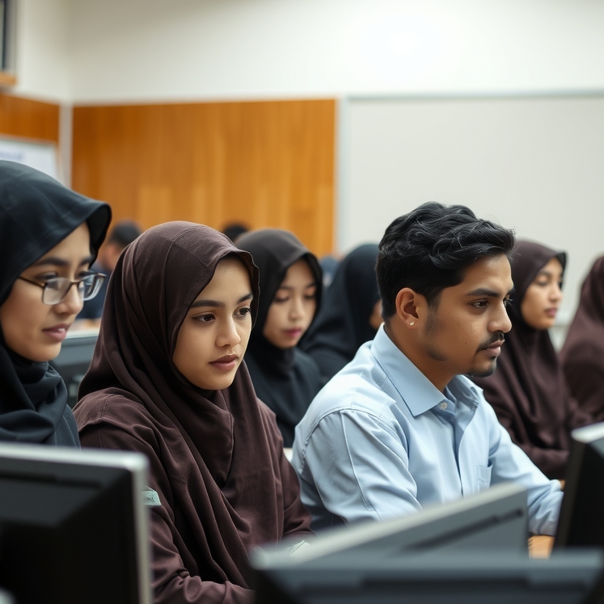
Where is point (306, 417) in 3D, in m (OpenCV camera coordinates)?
(0.01, 0.24, 2.09)

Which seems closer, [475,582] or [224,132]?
[475,582]

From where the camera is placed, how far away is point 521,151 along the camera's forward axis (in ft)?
20.4

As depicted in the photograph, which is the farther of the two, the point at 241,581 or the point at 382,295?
the point at 382,295

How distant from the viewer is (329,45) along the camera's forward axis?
6.59 m

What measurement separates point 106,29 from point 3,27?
0.79 m

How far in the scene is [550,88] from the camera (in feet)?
20.1

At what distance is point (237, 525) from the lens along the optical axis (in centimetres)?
193

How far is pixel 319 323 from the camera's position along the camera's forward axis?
13.0ft

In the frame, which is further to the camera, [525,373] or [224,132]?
[224,132]

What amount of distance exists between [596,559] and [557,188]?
5.45 m

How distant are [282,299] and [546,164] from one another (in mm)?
3315

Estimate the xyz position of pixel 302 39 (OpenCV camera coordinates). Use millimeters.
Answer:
(5, -1682, 6642)

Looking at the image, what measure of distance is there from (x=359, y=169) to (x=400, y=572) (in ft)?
19.2

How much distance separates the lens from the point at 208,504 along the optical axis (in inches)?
73.3

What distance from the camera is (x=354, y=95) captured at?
6.56m

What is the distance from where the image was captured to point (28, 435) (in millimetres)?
1674

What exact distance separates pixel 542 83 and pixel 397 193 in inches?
43.0

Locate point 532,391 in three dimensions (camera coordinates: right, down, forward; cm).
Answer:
(81, 32, 364)

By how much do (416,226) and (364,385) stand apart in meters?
0.37

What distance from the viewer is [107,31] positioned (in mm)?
7106

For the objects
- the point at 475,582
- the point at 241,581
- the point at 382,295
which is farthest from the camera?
the point at 382,295

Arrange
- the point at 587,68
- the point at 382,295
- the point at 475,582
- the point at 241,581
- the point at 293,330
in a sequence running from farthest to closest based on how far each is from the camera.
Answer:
the point at 587,68 → the point at 293,330 → the point at 382,295 → the point at 241,581 → the point at 475,582
